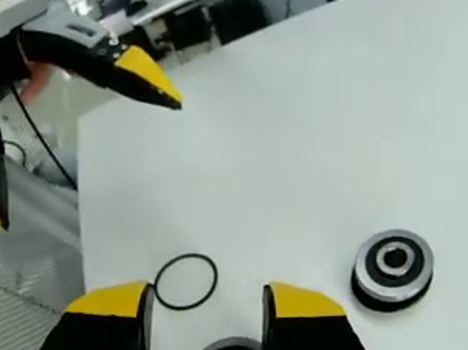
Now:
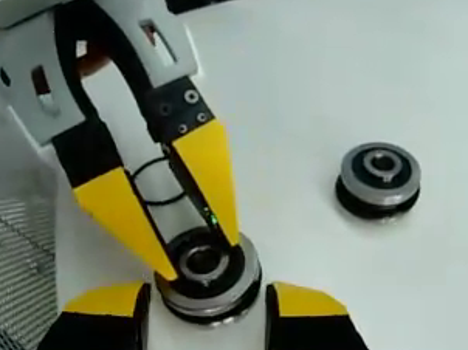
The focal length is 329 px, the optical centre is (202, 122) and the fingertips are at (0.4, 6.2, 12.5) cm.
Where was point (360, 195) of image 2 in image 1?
[374, 294]
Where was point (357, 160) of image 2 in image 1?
[370, 257]
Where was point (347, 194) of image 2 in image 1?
[362, 291]
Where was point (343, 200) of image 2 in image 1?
[358, 295]
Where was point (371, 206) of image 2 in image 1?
[385, 302]
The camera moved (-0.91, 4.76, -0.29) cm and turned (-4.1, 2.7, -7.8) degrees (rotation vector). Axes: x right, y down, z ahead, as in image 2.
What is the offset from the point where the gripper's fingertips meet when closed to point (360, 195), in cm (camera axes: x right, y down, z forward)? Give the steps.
Match in image 1: (374, 294)
Lens distortion: too large to triangulate
Depth ~ 13.5 cm
Right of the camera ~ 7.2 cm
Down from the camera ~ 3.3 cm
From the fingertips = (right, down, depth) - fingertips = (7.2, 3.3, 13.5) - (0.4, 6.2, 12.5) = (6.8, -2.9, 1.0) cm
Would the fingertips close on that exact spot? no
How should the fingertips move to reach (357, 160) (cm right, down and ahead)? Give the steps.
Match in image 1: (370, 257)
Lens distortion: too large to triangulate
Depth ~ 15.0 cm
Right of the camera ~ 7.7 cm
Down from the camera ~ 1.9 cm
From the fingertips = (right, down, depth) - fingertips = (7.7, 1.9, 15.0) - (0.4, 6.2, 12.5) = (7.3, -4.3, 2.5) cm
Would the fingertips close on that exact spot? no
